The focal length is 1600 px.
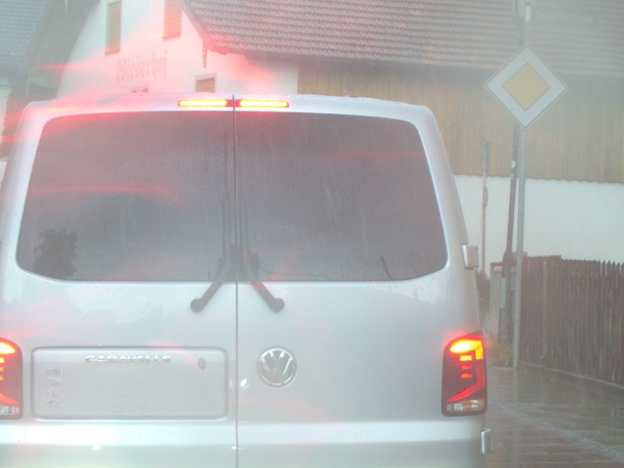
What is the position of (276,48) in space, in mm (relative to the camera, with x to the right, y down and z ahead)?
(-705, -3631, 31586)

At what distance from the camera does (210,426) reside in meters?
5.25

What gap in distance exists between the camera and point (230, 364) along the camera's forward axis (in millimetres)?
5254

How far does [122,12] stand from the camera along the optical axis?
39.6 meters

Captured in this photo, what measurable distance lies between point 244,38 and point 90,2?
9948 millimetres

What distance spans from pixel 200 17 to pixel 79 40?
7648mm

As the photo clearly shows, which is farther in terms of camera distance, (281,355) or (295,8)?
(295,8)

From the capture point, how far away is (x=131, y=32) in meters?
38.8

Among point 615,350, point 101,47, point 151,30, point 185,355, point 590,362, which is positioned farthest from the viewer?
point 101,47

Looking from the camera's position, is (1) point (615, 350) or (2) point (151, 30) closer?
(1) point (615, 350)

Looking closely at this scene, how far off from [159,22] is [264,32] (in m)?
6.06

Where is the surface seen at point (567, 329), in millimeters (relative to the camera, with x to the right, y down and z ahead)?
(2384, 888, 15048)

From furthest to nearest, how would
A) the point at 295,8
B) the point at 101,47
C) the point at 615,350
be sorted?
the point at 101,47 → the point at 295,8 → the point at 615,350

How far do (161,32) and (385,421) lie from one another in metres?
32.4

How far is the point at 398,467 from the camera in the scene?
531 cm

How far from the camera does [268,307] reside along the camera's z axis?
5.25 m

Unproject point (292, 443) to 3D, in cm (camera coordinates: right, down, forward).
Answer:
(-6, 69, 526)

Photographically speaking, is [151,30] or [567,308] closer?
[567,308]

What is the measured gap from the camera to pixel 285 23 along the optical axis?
1283 inches

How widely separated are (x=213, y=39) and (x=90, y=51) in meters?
8.12

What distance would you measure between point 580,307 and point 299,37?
18.6m

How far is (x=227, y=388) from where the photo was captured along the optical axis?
5151mm

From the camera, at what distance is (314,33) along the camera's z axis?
32.6 meters
